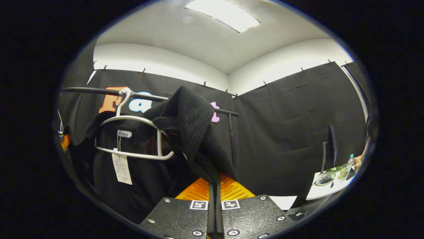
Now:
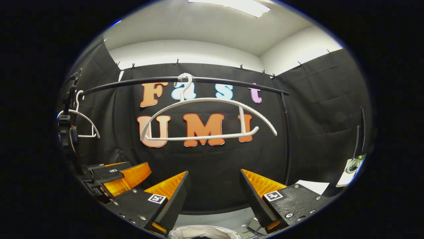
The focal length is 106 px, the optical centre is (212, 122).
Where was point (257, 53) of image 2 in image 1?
[226, 71]
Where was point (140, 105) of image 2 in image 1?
[99, 110]
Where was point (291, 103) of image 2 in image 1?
[249, 123]
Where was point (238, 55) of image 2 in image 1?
[207, 72]
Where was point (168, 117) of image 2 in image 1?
hidden
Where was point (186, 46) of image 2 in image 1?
[159, 56]
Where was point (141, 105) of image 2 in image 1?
[99, 110]
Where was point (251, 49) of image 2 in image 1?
[221, 67]
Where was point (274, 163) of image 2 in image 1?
hidden
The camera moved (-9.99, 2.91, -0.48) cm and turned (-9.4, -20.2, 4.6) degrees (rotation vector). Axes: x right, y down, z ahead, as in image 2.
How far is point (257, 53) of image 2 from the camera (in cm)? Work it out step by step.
In image 1: (226, 71)
Lens distortion: too large to triangulate
Estimated depth ≈ 181.6 cm
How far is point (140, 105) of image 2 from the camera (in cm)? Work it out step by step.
In image 1: (99, 110)
Lens distortion: too large to triangulate
Estimated depth ≈ 81.7 cm
